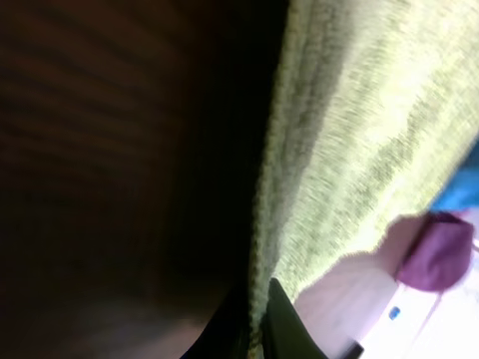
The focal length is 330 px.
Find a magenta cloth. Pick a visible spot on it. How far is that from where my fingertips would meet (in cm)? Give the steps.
Where the fingertips would meet: pixel (250, 294), depth ≈ 9.5 cm
Magenta cloth: pixel (436, 263), depth ≈ 53.7 cm
Forward = object depth − fingertip depth = 53.7 − 9.5 = 44.2 cm
Right of the fingertips ≈ 30.5 cm
Down from the fingertips ≈ 10.6 cm
Distance = √(forward² + right² + down²) = √(44.2² + 30.5² + 10.6²) = 54.7 cm
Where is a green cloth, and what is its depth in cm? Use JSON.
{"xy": [398, 68], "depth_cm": 11.6}
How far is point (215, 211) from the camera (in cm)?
8.2
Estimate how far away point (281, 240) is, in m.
0.11
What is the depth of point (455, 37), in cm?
14.1
